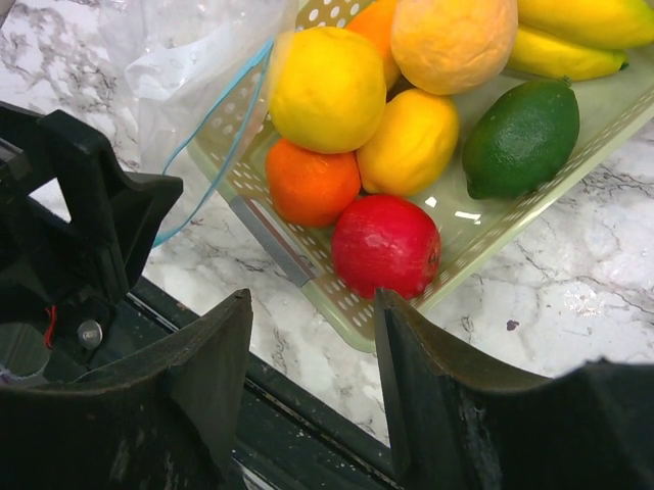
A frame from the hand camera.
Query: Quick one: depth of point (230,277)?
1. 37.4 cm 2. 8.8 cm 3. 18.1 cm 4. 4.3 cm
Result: 1.
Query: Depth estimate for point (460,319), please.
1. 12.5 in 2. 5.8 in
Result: 1.
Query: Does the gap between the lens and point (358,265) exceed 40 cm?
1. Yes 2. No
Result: 2.
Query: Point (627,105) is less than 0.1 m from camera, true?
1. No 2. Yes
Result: 1.
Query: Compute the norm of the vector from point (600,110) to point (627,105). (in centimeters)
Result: 1.7 cm
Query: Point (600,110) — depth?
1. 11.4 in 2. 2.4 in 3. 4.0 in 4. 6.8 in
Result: 1.
